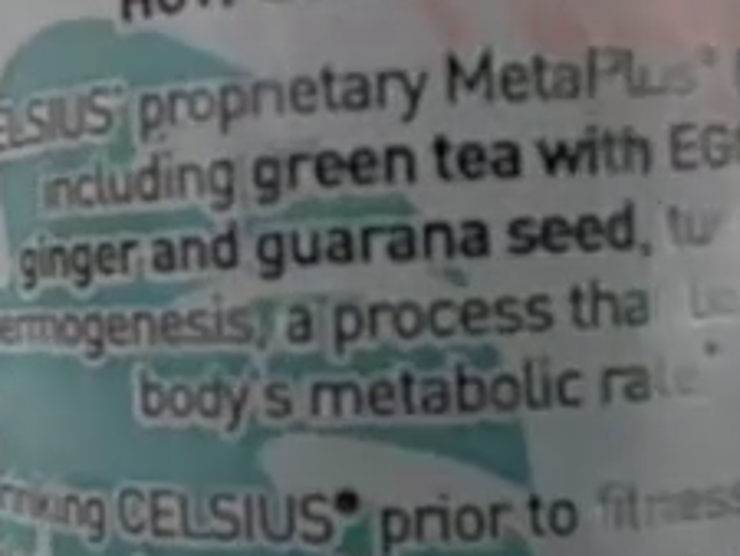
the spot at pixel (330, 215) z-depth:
5 centimeters
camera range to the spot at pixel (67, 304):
5 centimeters
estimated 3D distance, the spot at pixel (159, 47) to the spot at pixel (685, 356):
3 centimeters
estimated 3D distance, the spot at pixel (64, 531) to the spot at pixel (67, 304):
1 centimeter
